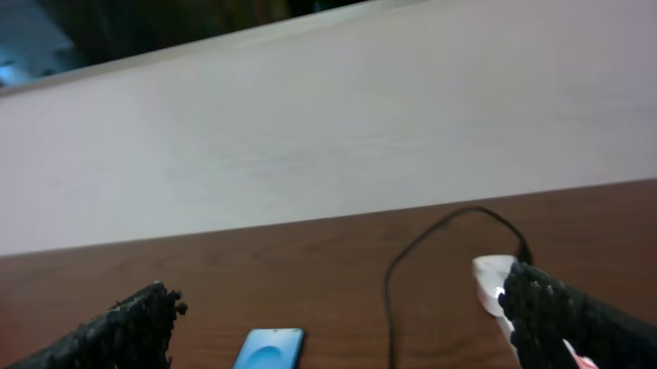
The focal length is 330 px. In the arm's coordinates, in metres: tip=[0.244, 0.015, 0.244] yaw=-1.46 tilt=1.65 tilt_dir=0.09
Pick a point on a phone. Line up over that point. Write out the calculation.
Phone: at (270, 352)
Going straight down, the gripper lands: below the picture
Gap right in the picture ≈ -0.110 m
Gap up in the picture ≈ 0.223 m
Picture right, in the arm's axes = (cos(yaw), sin(yaw)) = (cos(-1.46), sin(-1.46)) = (0.111, -0.994)
Picture up, in the arm's axes = (-sin(yaw), cos(yaw)) = (0.994, 0.111)
Move = gap right × picture right + gap up × picture up = -0.110 × (0.111, -0.994) + 0.223 × (0.994, 0.111) = (0.209, 0.134) m
New position = tip + move = (0.244, 0.015) + (0.209, 0.134) = (0.453, 0.149) m
Distance to move = √(0.209² + 0.134²) = 0.248 m
Lined up before moving (within 0.02 m)? 0.248 ≥ 0.02, so no
